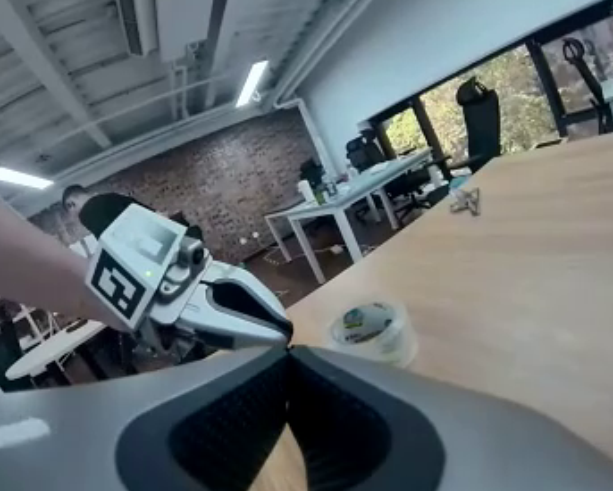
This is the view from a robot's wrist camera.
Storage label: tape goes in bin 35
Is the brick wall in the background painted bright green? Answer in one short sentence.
No, the brick wall is a brownish red.

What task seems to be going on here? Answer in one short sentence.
Someone seems to be using hand-held grippers to handle a roll of tape on a table.

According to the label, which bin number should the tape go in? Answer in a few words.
Bin 35

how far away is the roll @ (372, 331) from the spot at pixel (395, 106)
Roughly 347 cm.

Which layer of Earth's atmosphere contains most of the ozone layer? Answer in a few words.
The stratosphere

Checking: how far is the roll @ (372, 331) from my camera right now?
Roughly 32 cm.

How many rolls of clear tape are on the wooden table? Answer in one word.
One

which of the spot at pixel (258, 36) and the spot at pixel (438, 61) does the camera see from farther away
the spot at pixel (258, 36)

